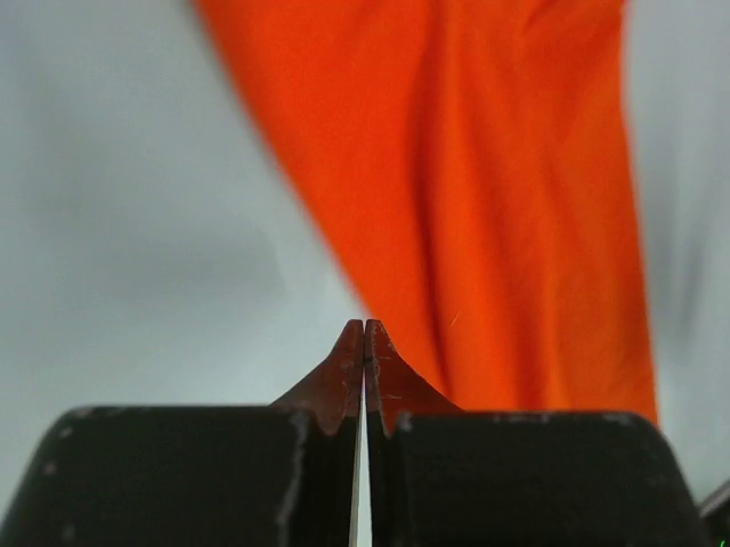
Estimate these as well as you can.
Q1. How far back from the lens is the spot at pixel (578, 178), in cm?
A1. Around 22 cm.

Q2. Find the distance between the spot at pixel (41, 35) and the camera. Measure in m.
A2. Around 0.12 m.

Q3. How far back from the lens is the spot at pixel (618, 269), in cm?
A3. Around 25 cm.

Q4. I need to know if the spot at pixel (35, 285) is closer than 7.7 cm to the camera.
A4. Nope.

